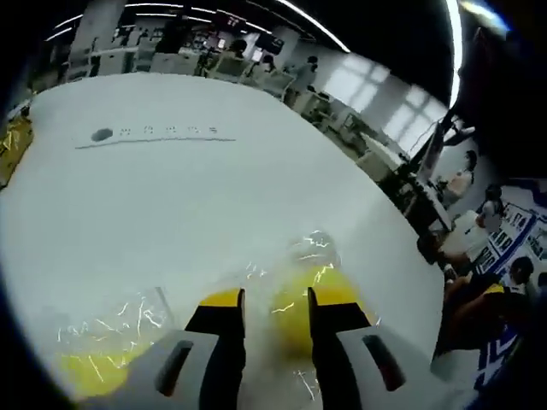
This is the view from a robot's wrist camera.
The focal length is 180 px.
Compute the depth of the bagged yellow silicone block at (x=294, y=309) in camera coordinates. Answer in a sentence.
Its depth is about 16 cm.
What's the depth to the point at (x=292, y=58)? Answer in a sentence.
I'd estimate 450 cm.
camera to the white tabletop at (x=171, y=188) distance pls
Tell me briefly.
About 19 cm.
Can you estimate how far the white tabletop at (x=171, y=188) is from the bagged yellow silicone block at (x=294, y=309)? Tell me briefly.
Around 19 cm, point to point.
